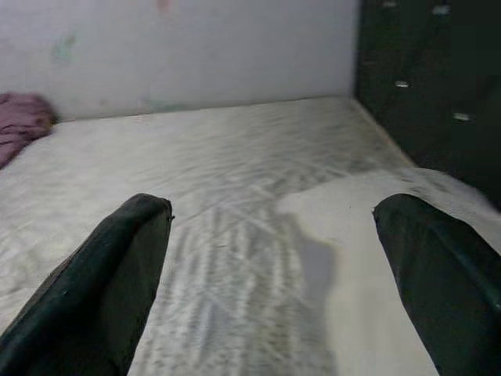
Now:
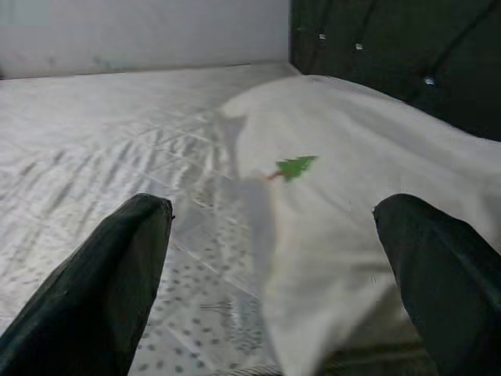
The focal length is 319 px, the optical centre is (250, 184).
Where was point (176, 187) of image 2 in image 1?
[244, 319]
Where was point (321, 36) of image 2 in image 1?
[399, 83]
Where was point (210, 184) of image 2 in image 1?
[285, 316]
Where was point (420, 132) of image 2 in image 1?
out of view
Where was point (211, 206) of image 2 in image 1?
[290, 361]
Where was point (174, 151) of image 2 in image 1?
[237, 250]
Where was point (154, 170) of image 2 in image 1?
[216, 284]
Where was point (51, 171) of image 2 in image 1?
hidden
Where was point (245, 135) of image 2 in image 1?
[341, 299]
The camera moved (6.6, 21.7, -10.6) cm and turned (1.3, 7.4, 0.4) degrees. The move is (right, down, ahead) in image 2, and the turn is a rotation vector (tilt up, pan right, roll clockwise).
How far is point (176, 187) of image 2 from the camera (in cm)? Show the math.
In image 1: (244, 319)
Lens distortion: small
Corrected for the turn = (244, 319) rotated by (-1.3, -7.4, -0.4) degrees = (203, 329)
Disparity in y = 329 - 187 = 142 px
Pixels from centre = 329 - 184 = 145 px
Depth = (focal length · move down - pixels from centre · move ahead) / disparity = (319 · 21.7 - 145 · (-10.6)) / 142 = (6922.3 - (-1537)) / 142 = 8459.3 / 142 = 59.6 cm
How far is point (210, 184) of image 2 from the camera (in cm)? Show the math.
In image 1: (285, 316)
Lens distortion: small
Corrected for the turn = (285, 316) rotated by (-1.3, -7.4, -0.4) degrees = (245, 324)
Disparity in y = 324 - 184 = 140 px
Pixels from centre = 324 - 184 = 140 px
Depth = (focal length · move down - pixels from centre · move ahead) / disparity = (319 · 21.7 - 140 · (-10.6)) / 140 = (6922.3 - (-1484)) / 140 = 8406.3 / 140 = 60.0 cm
